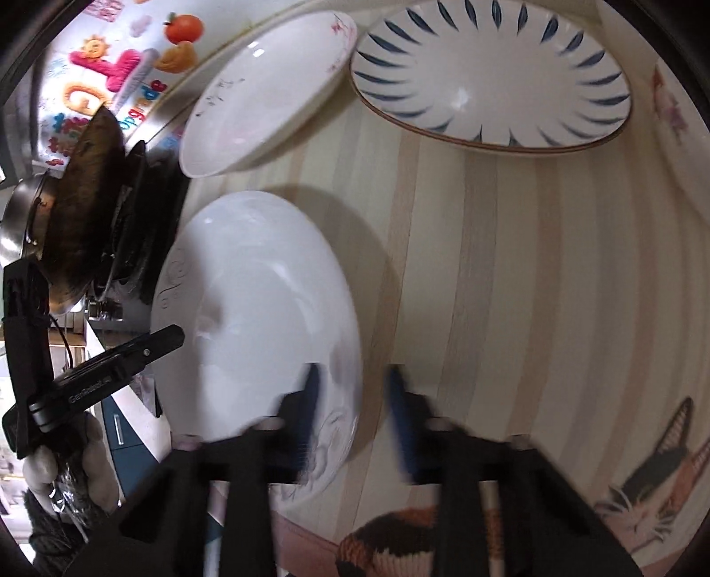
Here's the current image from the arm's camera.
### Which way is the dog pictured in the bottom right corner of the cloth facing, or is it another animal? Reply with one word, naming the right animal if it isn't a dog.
Cat

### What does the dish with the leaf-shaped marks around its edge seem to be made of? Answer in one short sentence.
It seems to be made of glazed ceramic.

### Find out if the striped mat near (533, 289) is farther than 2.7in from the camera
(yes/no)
Yes

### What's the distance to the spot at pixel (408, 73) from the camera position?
5.4in

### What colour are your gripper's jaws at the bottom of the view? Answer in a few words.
They are black.

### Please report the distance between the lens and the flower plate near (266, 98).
7.9in

